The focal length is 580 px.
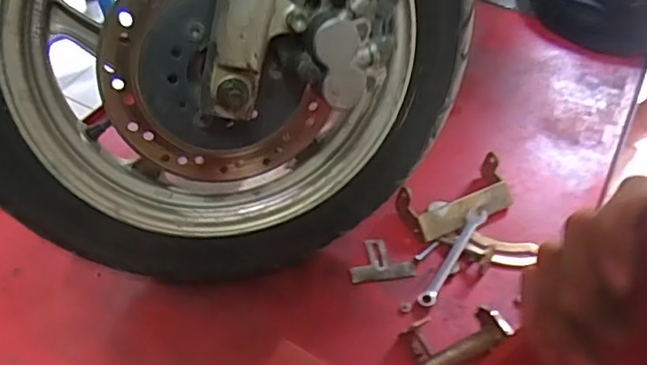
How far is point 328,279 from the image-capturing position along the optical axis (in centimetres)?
61.1

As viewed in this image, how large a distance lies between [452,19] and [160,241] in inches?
12.66

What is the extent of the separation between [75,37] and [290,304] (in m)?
0.318

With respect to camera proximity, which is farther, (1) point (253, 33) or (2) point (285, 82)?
(2) point (285, 82)

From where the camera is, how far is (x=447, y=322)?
1.951 feet

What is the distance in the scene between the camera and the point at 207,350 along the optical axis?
0.550 m

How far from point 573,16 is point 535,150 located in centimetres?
31.3

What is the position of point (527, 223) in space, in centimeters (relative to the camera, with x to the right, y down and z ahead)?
(24.0, 4.9, 69.9)

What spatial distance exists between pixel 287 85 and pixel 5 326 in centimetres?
37.0

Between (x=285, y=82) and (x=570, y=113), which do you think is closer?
(x=285, y=82)

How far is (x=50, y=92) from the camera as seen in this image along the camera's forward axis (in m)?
0.460

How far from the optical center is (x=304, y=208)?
1.811 feet

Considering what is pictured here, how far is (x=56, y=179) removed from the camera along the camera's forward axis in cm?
47.0

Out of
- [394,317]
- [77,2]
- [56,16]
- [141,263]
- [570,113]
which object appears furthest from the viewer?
[77,2]

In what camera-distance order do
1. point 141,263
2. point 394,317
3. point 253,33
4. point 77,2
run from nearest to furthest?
point 253,33, point 141,263, point 394,317, point 77,2

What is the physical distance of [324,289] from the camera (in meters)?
0.603

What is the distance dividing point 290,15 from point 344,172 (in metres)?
0.188

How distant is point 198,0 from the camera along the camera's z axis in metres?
0.414

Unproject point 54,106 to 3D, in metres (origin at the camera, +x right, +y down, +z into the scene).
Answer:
(-0.219, -0.062, 0.465)

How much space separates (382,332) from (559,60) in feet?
1.831

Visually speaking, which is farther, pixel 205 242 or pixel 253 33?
pixel 205 242

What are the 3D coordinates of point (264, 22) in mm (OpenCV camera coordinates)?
(-39, -106, 386)

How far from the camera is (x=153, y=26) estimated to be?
41.2 cm
